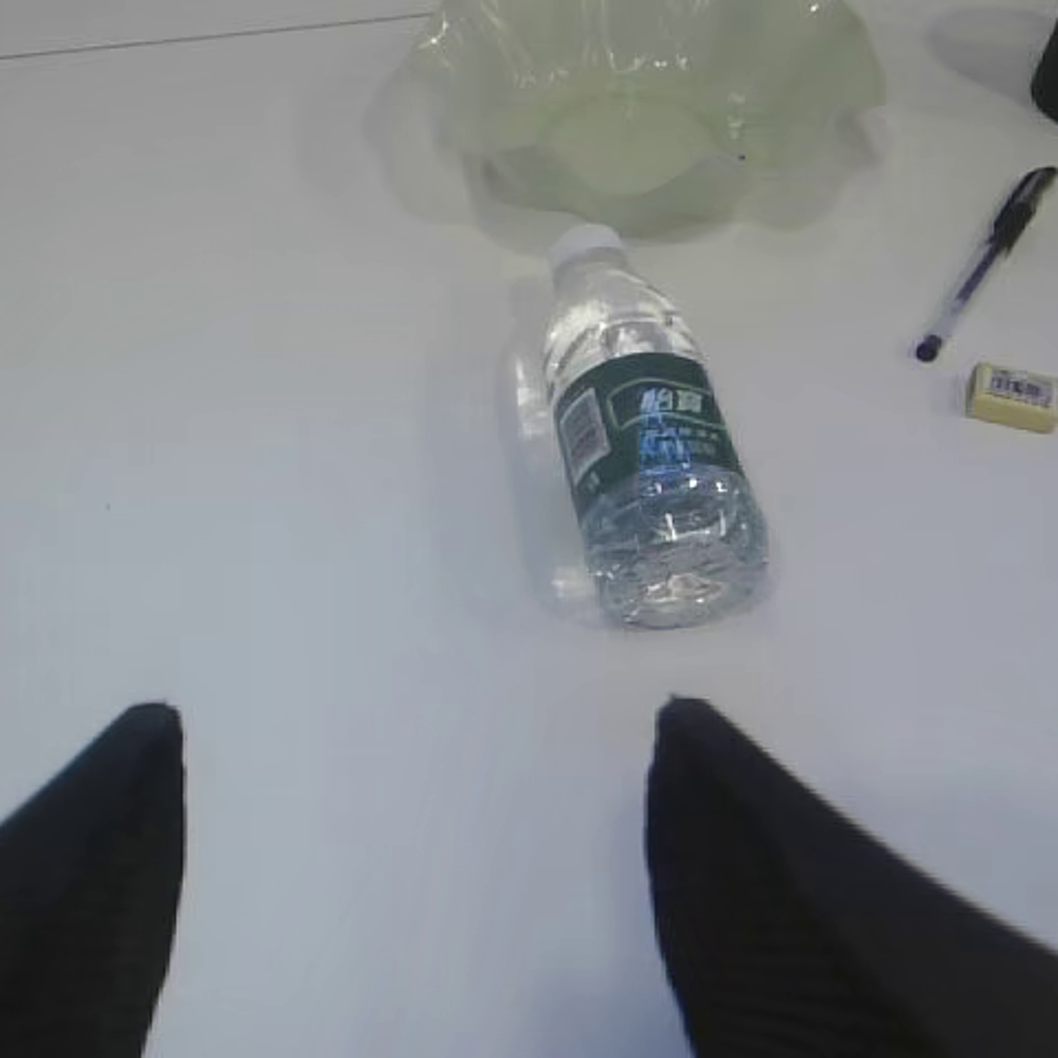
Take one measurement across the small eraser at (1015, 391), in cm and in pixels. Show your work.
True size ≈ 2.3 cm
Endpoints: (1009, 425), (1020, 371)
Size in pixels = √((1020 − 1009)² + (425 − 371)²) = 55 px
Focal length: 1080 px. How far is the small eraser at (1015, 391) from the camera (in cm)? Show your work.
Distance = focal length × true size / size in pixels = 1080 × 2.3 / 55 = 45.2 cm
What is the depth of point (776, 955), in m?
0.08
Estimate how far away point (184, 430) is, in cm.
45.9
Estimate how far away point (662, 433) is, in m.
0.37
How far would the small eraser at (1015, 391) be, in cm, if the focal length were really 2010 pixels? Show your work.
Distance = focal length × true size / size in pixels = 2010 × 2.3 / 55 = 84.1 cm
